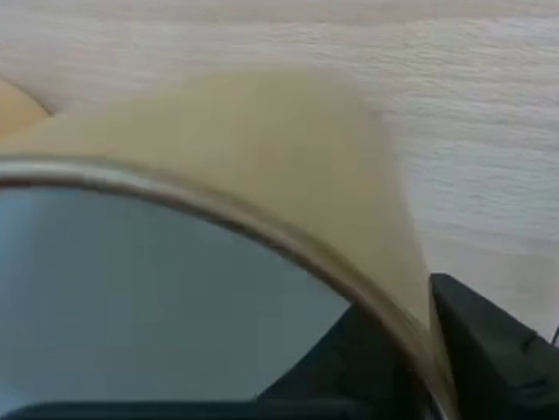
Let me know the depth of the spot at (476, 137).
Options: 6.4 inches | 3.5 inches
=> 6.4 inches
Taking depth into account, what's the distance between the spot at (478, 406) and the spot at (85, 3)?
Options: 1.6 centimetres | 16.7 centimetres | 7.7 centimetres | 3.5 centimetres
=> 16.7 centimetres
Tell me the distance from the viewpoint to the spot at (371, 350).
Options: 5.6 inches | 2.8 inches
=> 2.8 inches
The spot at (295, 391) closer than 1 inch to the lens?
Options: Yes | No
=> No
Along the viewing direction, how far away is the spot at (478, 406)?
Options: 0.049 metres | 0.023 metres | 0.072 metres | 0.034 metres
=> 0.072 metres
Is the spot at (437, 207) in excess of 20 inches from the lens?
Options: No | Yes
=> No
